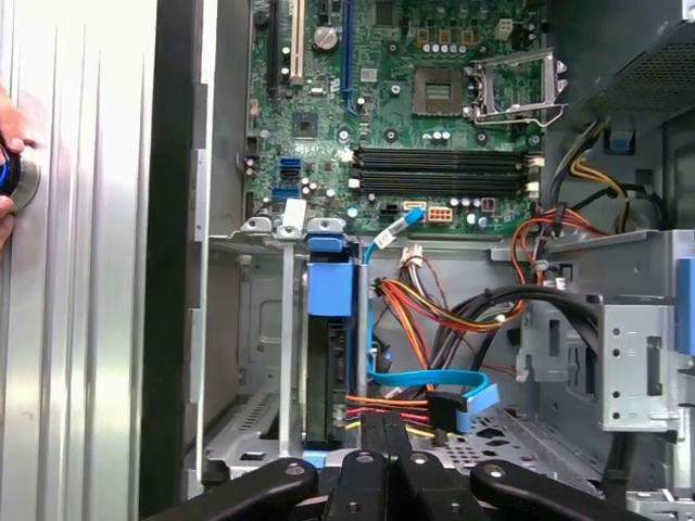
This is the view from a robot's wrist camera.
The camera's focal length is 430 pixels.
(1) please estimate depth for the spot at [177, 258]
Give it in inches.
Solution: 7.8 inches.
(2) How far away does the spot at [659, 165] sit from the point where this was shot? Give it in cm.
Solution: 36.2 centimeters.
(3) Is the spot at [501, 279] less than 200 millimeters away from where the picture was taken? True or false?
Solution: False.
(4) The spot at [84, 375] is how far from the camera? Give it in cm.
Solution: 37.3 centimeters.
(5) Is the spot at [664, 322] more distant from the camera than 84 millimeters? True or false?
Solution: True.
